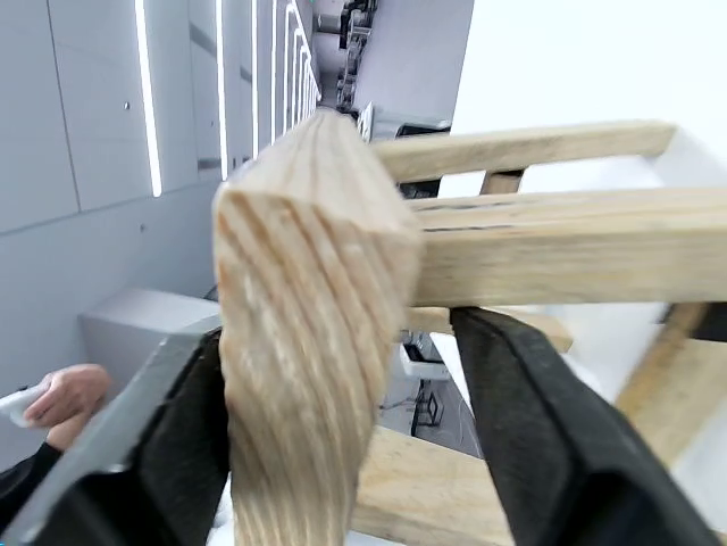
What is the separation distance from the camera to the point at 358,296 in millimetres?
61

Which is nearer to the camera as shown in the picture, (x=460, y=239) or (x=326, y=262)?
(x=326, y=262)

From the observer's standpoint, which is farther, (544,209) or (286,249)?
(544,209)

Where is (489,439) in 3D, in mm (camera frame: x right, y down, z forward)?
(29, 32, 77)

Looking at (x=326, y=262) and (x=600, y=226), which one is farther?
(x=600, y=226)

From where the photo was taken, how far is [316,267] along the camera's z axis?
0.198 ft

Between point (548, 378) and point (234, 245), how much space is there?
6.0cm

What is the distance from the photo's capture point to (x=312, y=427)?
66 mm

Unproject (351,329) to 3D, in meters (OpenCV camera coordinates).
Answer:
(-0.002, 0.006, 0.062)

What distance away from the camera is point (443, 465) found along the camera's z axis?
19.8 cm

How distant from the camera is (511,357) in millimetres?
69

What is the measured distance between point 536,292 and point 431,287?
1.07 inches

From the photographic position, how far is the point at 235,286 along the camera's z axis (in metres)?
0.06

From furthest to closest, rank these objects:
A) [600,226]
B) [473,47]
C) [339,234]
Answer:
[473,47]
[600,226]
[339,234]

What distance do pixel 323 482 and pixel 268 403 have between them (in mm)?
22

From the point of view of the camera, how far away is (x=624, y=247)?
0.08 m

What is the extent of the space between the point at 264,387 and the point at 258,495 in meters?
0.03

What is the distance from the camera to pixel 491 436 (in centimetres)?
7.5

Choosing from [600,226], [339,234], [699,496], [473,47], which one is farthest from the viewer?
[473,47]

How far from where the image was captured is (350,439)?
0.07m

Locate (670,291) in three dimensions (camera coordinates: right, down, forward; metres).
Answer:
(0.079, 0.000, 0.088)

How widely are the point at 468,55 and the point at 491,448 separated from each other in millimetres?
721

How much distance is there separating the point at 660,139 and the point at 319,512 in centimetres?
29.5
